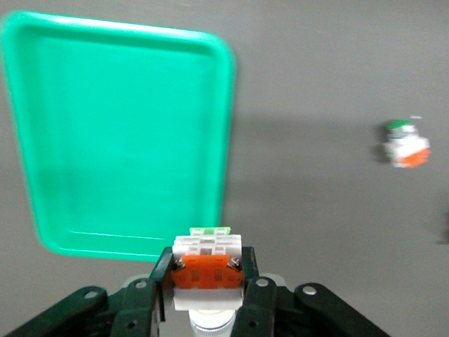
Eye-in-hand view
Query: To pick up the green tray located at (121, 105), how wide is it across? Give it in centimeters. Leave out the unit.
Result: 26.7
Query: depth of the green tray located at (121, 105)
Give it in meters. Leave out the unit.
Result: 0.359
